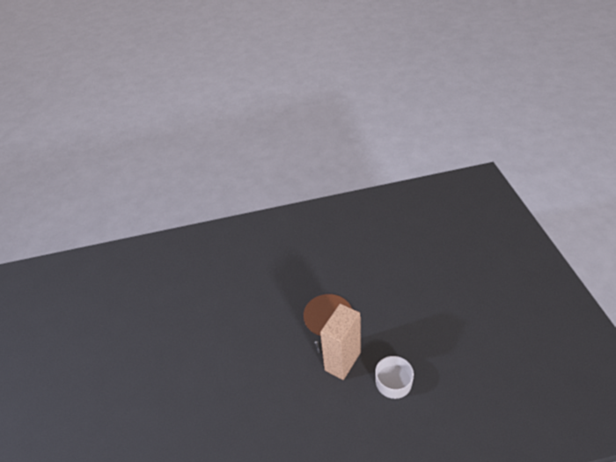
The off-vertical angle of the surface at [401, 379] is 90°.
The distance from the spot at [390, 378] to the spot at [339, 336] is 0.143 meters.
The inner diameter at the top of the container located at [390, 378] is 0.056 meters.
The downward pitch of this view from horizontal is 47°.
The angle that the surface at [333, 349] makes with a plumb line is 0°.
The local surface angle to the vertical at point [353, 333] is 0°.
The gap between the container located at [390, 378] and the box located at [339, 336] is 0.043 meters.
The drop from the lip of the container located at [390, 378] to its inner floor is 0.028 meters.
